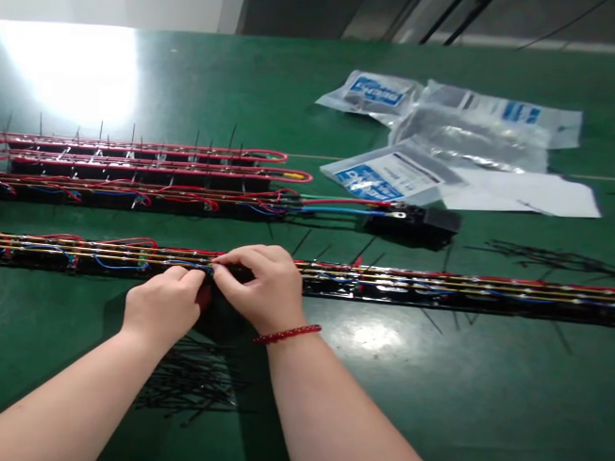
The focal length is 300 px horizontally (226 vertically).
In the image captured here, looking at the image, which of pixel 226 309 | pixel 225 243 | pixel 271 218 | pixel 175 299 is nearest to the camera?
pixel 175 299

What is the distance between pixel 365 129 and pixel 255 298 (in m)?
0.59

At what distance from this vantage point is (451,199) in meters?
0.65

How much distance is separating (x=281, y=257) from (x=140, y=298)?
0.15 meters

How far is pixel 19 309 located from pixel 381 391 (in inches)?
16.36

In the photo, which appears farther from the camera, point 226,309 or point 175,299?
point 226,309

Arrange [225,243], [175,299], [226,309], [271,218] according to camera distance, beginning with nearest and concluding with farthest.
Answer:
[175,299] < [226,309] < [225,243] < [271,218]

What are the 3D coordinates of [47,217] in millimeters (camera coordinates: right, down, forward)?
(-348, -42, 346)

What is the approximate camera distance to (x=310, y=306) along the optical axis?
0.41m

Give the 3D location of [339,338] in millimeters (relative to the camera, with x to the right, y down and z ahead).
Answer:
(39, 163, 388)

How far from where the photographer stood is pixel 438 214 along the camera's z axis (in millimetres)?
541

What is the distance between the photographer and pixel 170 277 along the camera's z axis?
0.30m

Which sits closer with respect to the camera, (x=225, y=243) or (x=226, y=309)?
(x=226, y=309)

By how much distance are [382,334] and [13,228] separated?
50.8 centimetres

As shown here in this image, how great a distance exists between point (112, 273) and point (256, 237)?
0.21 metres

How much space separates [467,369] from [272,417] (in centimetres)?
22.9

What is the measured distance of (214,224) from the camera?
44.7cm

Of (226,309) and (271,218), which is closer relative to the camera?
(226,309)

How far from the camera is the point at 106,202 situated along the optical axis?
39.1cm

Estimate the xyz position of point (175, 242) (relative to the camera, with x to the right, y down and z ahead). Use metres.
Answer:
(-0.161, 0.013, 0.394)

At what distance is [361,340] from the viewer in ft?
1.30

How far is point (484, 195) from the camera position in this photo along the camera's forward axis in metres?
0.68

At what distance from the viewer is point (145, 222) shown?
1.329 ft
